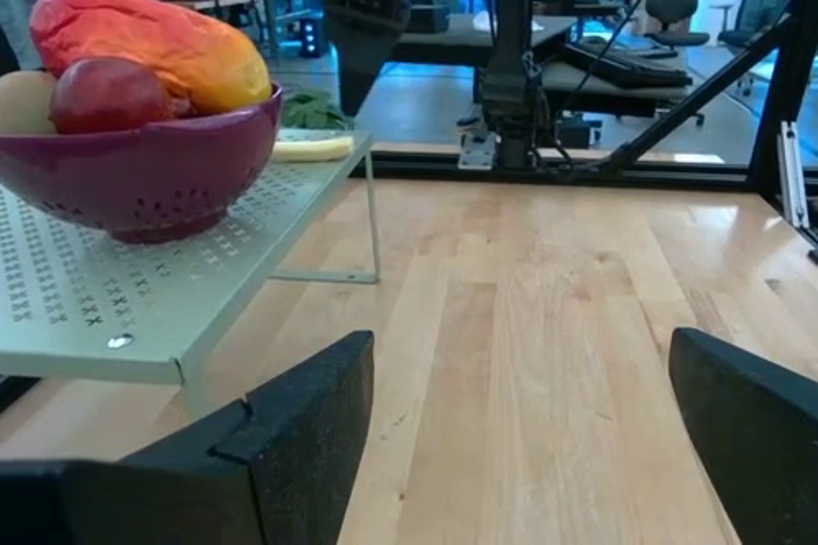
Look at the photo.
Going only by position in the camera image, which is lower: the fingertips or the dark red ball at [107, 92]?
The fingertips

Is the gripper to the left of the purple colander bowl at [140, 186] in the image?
No

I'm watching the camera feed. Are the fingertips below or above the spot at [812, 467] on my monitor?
Above

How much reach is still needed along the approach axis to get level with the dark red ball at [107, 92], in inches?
5.1 inches

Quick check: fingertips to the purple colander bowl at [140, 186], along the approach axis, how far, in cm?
13.2 centimetres

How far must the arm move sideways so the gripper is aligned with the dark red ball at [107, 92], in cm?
Left: 16.1 centimetres

